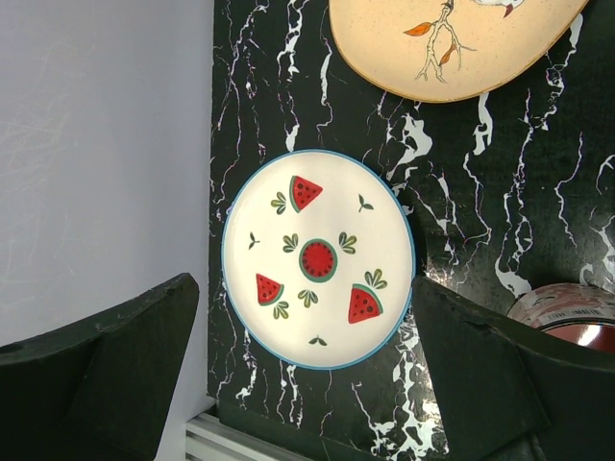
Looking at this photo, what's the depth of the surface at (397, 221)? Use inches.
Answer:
12.4
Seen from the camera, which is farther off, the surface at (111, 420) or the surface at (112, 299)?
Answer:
surface at (112, 299)
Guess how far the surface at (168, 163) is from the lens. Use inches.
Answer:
16.3
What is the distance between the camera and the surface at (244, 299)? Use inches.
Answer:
15.7
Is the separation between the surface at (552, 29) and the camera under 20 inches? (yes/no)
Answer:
Yes.
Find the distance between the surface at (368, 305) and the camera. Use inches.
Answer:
13.2
